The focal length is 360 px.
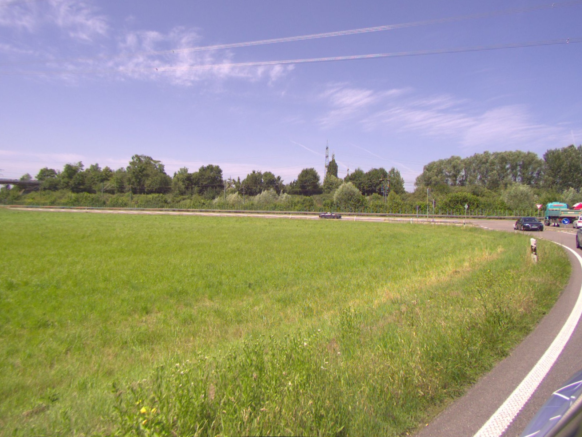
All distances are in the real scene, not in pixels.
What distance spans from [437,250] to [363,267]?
835cm

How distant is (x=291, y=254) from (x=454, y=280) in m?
9.41

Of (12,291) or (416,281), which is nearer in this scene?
(12,291)

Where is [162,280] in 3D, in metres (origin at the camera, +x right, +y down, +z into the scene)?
(-4.21, 1.94, 11.61)

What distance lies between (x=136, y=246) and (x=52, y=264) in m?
6.69

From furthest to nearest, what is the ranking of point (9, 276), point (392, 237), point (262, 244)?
1. point (392, 237)
2. point (262, 244)
3. point (9, 276)

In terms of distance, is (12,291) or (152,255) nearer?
(12,291)

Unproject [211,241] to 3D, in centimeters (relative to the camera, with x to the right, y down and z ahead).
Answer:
(-507, 144, 2277)

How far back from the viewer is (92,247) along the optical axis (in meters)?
19.0

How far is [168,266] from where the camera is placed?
13774mm

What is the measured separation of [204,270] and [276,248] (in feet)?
27.2

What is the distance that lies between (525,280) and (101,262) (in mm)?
15042

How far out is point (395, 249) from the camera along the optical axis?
21.5 meters

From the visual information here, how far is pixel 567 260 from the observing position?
12.2 m

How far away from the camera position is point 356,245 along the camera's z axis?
864 inches

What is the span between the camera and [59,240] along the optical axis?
22.2 meters

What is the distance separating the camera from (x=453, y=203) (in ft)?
256

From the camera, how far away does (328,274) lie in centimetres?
1399

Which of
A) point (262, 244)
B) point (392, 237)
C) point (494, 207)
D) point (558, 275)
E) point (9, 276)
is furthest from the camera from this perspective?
point (494, 207)

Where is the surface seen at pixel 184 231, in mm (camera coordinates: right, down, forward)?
(-9129, 1101, 30505)

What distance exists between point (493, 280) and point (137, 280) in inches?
401

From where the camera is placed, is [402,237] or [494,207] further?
[494,207]

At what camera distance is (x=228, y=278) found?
1255 cm
